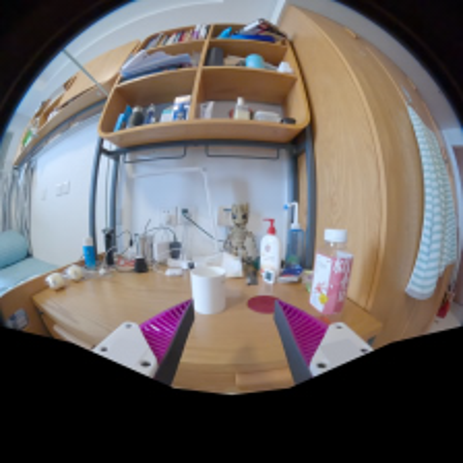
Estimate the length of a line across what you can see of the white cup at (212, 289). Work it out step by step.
Real size ~ 6.2 cm
Edge pixels: (193, 289), (224, 289)
Apparent size = 224 - 193 = 31 px
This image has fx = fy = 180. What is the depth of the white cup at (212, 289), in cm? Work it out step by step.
Distance from the camera = focal length * real size / apparent size = 180 * 6.2 / 31 = 36.0 cm
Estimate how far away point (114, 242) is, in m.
0.73
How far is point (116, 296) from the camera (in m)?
0.37
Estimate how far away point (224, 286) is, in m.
0.36
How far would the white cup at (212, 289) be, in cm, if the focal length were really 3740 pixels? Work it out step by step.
Distance from the camera = focal length * real size / apparent size = 3740 * 6.2 / 31 = 748.0 cm
